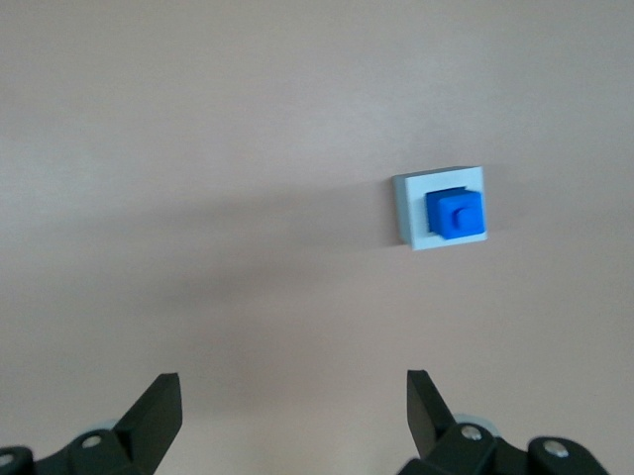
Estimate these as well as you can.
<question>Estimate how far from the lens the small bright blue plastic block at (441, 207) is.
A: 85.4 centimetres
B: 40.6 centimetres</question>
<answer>B</answer>
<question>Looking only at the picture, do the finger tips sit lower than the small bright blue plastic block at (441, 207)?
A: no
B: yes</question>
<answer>B</answer>
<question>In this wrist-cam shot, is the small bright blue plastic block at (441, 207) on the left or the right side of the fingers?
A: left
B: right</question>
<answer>B</answer>
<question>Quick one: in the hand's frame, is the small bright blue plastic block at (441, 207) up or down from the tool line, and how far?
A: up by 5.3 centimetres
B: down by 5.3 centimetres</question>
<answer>A</answer>
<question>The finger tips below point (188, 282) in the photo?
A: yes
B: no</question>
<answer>A</answer>
